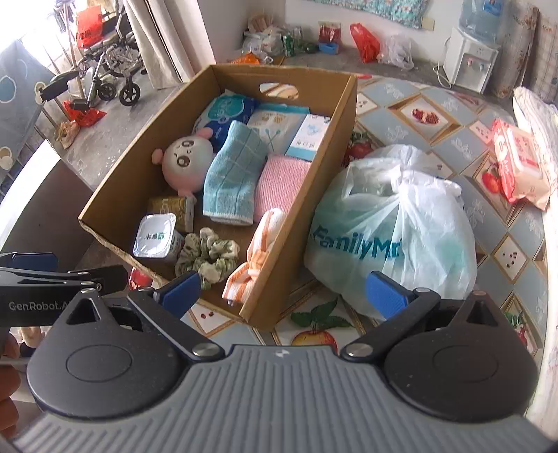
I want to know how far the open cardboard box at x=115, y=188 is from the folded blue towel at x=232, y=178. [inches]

approx 7 inches

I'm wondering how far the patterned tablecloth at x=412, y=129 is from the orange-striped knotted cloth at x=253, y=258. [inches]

16 inches

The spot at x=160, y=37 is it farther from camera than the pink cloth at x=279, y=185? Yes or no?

Yes

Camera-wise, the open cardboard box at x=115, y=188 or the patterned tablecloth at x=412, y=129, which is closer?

Going with the open cardboard box.

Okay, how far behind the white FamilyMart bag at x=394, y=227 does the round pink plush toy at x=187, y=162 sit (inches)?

Just about 4 inches.

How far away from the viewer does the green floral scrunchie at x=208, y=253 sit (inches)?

The depth is 14 inches.

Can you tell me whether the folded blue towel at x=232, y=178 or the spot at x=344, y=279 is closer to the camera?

The spot at x=344, y=279 is closer.

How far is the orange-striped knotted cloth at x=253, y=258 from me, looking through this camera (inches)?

I'd say 12 inches.

